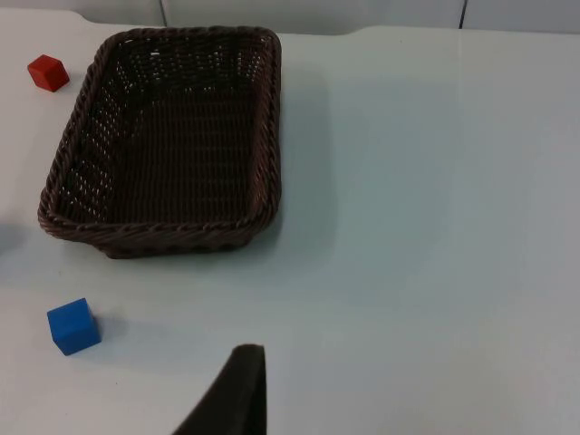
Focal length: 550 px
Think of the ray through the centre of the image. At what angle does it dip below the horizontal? About 48°
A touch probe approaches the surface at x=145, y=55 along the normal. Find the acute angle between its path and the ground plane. About 8°
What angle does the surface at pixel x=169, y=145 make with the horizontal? About 1°
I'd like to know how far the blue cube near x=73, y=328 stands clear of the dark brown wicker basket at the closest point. About 3.8 centimeters
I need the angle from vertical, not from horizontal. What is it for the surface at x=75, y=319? About 85°
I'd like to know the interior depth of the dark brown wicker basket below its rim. About 6.5 centimeters
